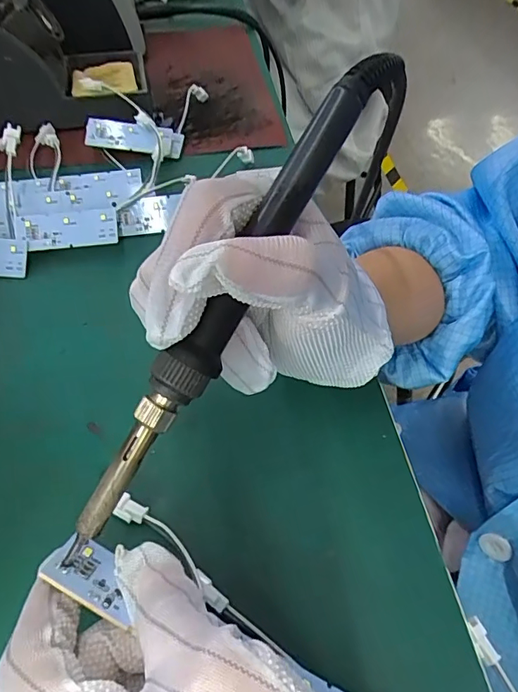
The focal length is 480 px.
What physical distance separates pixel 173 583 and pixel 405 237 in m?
0.226

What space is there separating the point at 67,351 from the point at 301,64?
2.569 feet

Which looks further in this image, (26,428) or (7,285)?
(7,285)

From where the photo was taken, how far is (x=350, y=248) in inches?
12.34

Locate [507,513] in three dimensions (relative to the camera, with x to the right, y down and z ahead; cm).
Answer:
(14.4, 9.7, 27.9)

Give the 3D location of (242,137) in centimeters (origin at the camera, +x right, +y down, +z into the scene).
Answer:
(-1.4, -17.8, 41.0)

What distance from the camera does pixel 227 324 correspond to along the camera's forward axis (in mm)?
160

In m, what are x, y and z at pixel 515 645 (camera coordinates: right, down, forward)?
(0.164, 0.191, 0.307)

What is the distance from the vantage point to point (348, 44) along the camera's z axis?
0.840 metres

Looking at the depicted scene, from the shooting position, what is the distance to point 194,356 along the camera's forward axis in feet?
0.507

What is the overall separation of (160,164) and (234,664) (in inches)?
12.79

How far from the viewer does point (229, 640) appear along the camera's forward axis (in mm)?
130

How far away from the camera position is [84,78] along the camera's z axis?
15.69 inches

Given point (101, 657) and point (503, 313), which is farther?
point (503, 313)

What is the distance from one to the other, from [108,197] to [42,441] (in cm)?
17.8

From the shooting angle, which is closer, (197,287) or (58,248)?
(197,287)

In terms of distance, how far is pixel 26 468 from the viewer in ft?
0.781

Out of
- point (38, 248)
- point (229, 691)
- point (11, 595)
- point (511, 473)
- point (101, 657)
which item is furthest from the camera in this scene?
point (38, 248)

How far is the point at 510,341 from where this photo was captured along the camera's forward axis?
288mm

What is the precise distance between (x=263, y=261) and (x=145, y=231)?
0.212 metres

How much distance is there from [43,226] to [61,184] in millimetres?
53

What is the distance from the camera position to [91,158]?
1.239 feet

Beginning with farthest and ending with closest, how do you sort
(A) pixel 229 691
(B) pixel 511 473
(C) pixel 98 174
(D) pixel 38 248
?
(C) pixel 98 174
(D) pixel 38 248
(B) pixel 511 473
(A) pixel 229 691
